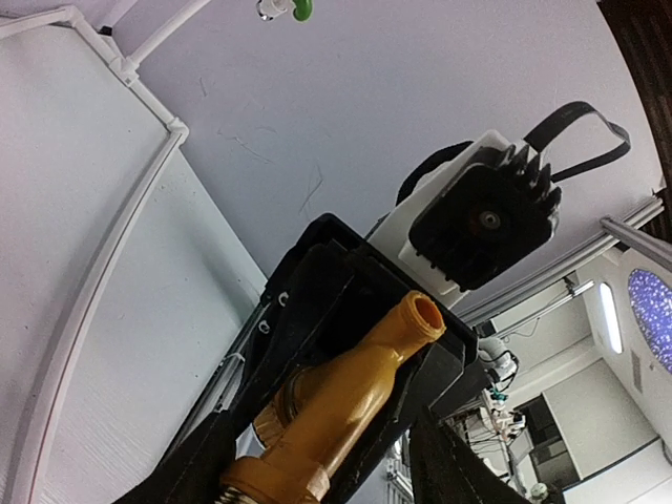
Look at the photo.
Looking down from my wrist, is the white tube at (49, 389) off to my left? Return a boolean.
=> True
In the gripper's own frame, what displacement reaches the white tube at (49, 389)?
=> Left 10.8 inches, down 6.0 inches, forward 4.3 inches
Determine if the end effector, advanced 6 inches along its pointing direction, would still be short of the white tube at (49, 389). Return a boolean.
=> False
